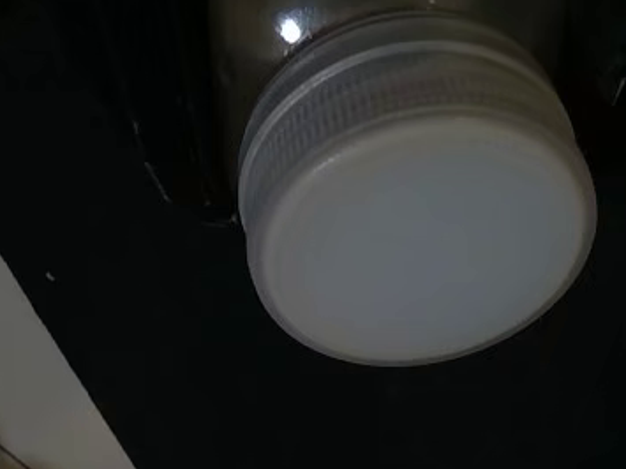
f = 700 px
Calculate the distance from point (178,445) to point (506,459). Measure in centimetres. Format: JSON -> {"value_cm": 29.0}
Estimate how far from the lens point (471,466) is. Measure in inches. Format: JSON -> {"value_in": 23.1}
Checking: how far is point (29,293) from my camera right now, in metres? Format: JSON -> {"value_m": 0.636}
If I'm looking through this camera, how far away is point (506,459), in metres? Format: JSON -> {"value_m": 0.584}
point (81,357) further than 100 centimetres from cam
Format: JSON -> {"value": false}
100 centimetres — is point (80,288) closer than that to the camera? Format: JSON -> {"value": true}
